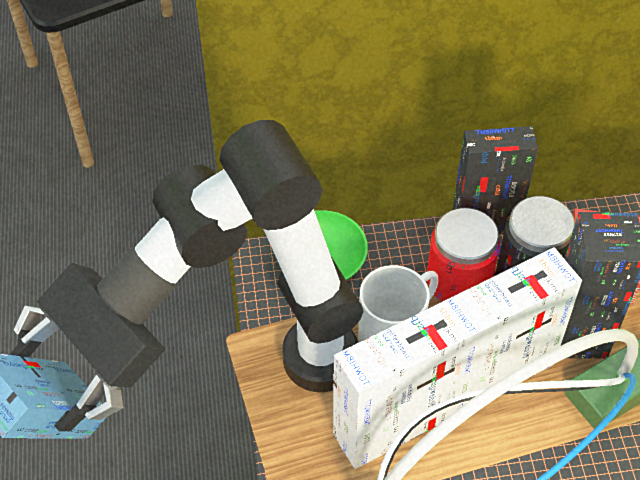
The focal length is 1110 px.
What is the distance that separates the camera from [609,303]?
1323mm

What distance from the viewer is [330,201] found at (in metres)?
2.042

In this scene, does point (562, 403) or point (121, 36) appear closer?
point (562, 403)

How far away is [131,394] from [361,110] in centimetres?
82.4

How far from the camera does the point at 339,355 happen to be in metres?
1.210

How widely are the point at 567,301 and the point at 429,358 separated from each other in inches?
7.68

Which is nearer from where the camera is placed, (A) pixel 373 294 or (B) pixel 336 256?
(A) pixel 373 294

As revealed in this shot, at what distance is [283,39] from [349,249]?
0.378 m

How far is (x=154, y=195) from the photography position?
3.825ft

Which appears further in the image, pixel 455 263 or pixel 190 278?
pixel 190 278

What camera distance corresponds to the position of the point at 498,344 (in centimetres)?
128.2

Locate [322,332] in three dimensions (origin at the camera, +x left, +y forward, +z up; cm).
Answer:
(-0.3, 129.1, -10.8)

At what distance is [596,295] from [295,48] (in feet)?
2.154

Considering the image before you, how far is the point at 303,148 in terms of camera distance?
1.912 meters

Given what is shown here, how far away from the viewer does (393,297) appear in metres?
1.446

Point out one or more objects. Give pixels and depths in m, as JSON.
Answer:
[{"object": "jar", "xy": [463, 251], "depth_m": 1.393}]

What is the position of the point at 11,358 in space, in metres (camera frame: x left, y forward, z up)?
(0.326, 1.171, -0.125)

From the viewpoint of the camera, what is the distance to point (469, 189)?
1.461 meters
